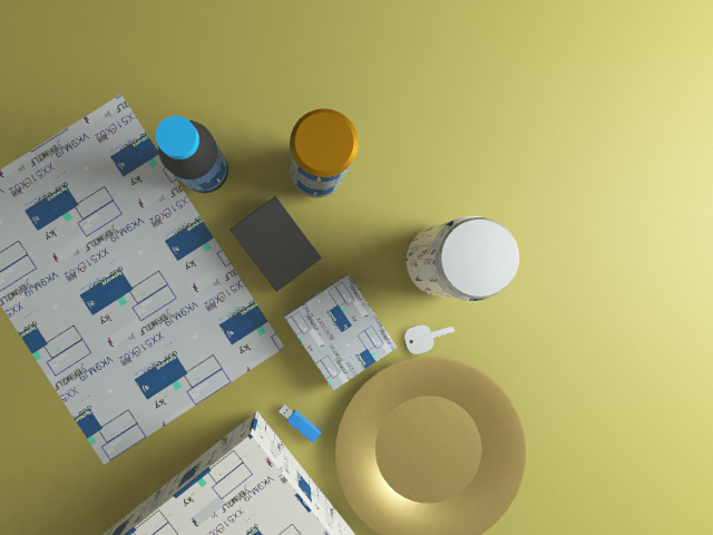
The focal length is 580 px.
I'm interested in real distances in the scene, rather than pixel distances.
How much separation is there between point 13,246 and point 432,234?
1.314ft

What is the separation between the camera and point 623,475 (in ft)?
2.00

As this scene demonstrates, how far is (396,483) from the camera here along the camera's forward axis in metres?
0.58

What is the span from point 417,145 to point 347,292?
165mm

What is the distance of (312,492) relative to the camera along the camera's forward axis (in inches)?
21.27

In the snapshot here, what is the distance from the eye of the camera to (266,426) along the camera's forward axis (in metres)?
0.56

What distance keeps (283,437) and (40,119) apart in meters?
0.39

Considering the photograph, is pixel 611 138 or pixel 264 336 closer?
pixel 264 336

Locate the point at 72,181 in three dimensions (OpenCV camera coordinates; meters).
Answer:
(-0.278, -0.085, 0.552)

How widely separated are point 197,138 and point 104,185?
0.18 meters

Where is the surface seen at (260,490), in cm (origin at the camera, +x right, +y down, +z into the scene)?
(-8.2, 19.0, 49.1)

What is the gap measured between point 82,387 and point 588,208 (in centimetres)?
53.3

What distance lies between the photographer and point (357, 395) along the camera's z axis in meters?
0.57

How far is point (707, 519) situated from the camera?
0.62 m

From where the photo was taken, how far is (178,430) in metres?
0.56

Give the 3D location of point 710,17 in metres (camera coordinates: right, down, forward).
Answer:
(0.358, -0.254, 0.624)

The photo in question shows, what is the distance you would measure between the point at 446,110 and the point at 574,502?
41.2 centimetres

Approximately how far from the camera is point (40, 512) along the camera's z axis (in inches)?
21.49

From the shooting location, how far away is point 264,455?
0.49m

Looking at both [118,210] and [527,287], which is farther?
[527,287]
